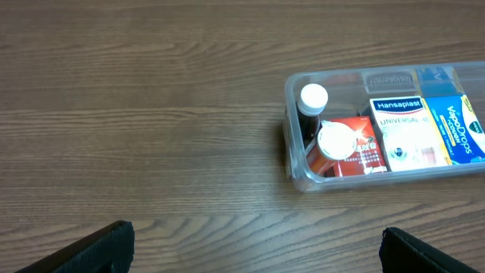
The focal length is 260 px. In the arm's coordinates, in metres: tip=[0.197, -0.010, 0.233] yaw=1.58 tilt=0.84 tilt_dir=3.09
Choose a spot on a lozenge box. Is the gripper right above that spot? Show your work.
Lozenge box: at (465, 139)
Where the gripper would land: (241, 245)
Gap right in the image ~ 0.305 m
Gap up in the image ~ 0.136 m
Image right, in the arm's axes = (cos(yaw), sin(yaw)) = (cos(1.58), sin(1.58)) = (-0.009, 1.000)
Image up, in the arm's axes = (-sin(yaw), cos(yaw)) = (-1.000, -0.009)
Move = gap right * image right + gap up * image up = 0.305 * (-0.009, 1.000) + 0.136 * (-1.000, -0.009) = (-0.139, 0.304) m
Target = tip + move = (0.197, -0.010) + (-0.139, 0.304) = (0.058, 0.294) m
Length of the move = sqrt((-0.139)**2 + 0.304**2) = 0.334 m
Lined up (within 0.02 m)? 0.334 >= 0.02, so no
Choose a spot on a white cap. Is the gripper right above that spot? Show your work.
White cap: at (313, 100)
Where the gripper would land: (241, 245)
Gap right in the image ~ 0.068 m
Gap up in the image ~ 0.140 m
Image right, in the arm's axes = (cos(yaw), sin(yaw)) = (cos(1.58), sin(1.58)) = (-0.009, 1.000)
Image up, in the arm's axes = (-sin(yaw), cos(yaw)) = (-1.000, -0.009)
Move = gap right * image right + gap up * image up = 0.068 * (-0.009, 1.000) + 0.140 * (-1.000, -0.009) = (-0.141, 0.067) m
Target = tip + move = (0.197, -0.010) + (-0.141, 0.067) = (0.056, 0.057) m
Length of the move = sqrt((-0.141)**2 + 0.067**2) = 0.156 m
Lined up (within 0.02 m)? 0.156 >= 0.02, so no
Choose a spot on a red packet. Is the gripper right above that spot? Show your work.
Red packet: at (364, 163)
Where the gripper would land: (241, 245)
Gap right in the image ~ 0.154 m
Gap up in the image ~ 0.099 m
Image right, in the arm's axes = (cos(yaw), sin(yaw)) = (cos(1.58), sin(1.58)) = (-0.009, 1.000)
Image up, in the arm's axes = (-sin(yaw), cos(yaw)) = (-1.000, -0.009)
Move = gap right * image right + gap up * image up = 0.154 * (-0.009, 1.000) + 0.099 * (-1.000, -0.009) = (-0.100, 0.153) m
Target = tip + move = (0.197, -0.010) + (-0.100, 0.153) = (0.097, 0.143) m
Length of the move = sqrt((-0.100)**2 + 0.153**2) = 0.183 m
Lined up (within 0.02 m)? 0.183 >= 0.02, so no
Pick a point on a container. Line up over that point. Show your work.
Container: at (475, 79)
Where the gripper would land: (241, 245)
Gap right in the image ~ 0.314 m
Gap up in the image ~ 0.212 m
Image right, in the arm's axes = (cos(yaw), sin(yaw)) = (cos(1.58), sin(1.58)) = (-0.009, 1.000)
Image up, in the arm's axes = (-sin(yaw), cos(yaw)) = (-1.000, -0.009)
Move = gap right * image right + gap up * image up = 0.314 * (-0.009, 1.000) + 0.212 * (-1.000, -0.009) = (-0.215, 0.312) m
Target = tip + move = (0.197, -0.010) + (-0.215, 0.312) = (-0.018, 0.302) m
Length of the move = sqrt((-0.215)**2 + 0.312**2) = 0.379 m
Lined up before the move (within 0.02 m)? 0.379 >= 0.02, so no
